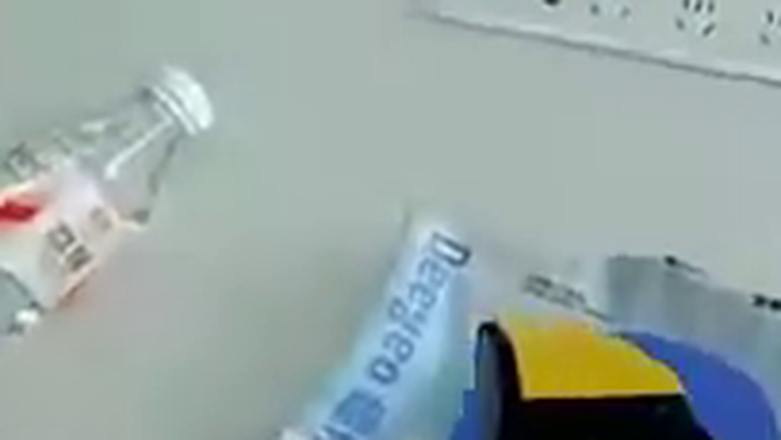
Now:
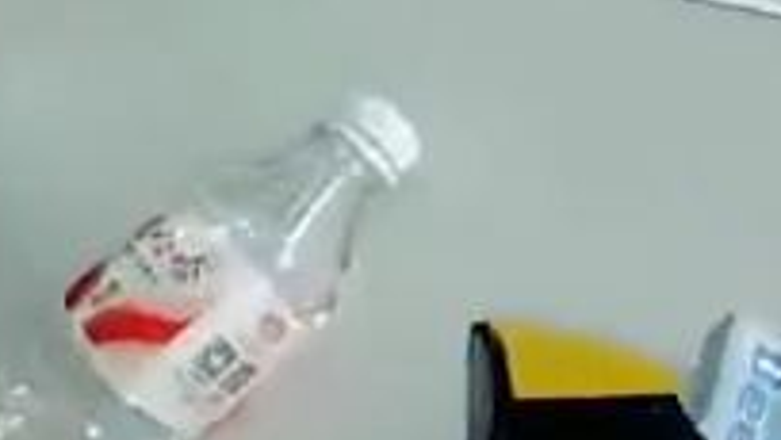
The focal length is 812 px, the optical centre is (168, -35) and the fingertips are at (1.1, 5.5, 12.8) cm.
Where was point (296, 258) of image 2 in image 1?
[119, 172]
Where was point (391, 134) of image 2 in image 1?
[191, 98]
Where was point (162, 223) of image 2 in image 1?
[26, 148]
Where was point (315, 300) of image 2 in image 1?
[133, 208]
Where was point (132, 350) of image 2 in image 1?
[3, 227]
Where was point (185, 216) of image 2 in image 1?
[44, 148]
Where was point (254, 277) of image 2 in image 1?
[88, 185]
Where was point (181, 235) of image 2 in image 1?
[40, 156]
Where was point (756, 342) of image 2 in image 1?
[433, 230]
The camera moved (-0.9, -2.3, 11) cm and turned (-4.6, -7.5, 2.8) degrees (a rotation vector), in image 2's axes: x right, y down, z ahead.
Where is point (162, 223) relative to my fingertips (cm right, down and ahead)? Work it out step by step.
In image 1: (26, 148)
Lens distortion: small
Corrected for the turn = (26, 148) rotated by (4.6, 7.5, -2.8) degrees = (142, 82)
Shift in y = 82 - 223 = -141 px
Pixels from centre = 82 - (-35) = 117 px
Depth = (focal length * move down - pixels from centre * move ahead) / shift = (812 * (-2.3) - 117 * 11) / (-141) = (-1867.6 - 1287) / (-141) = -3154.6 / (-141) = 22.4 cm
Right of the camera ~ -0.2 cm
Down from the camera ~ 7.4 cm
From the fingertips = (right, down, depth) - fingertips = (-0.2, 7.4, 22.4) - (1.1, 5.5, 12.8) = (-1.3, 1.9, 9.6) cm
Between the fingers? no
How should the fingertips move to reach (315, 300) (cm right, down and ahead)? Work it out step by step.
In image 1: (133, 208)
Lens distortion: too large to triangulate
Estimated depth ~ 21.6 cm
Right of the camera ~ 4.2 cm
Down from the camera ~ 9.6 cm
From the fingertips = (right, down, depth) - fingertips = (4.2, 9.6, 21.6) - (1.1, 5.5, 12.8) = (3.1, 4.1, 8.8) cm
Between the fingers? no
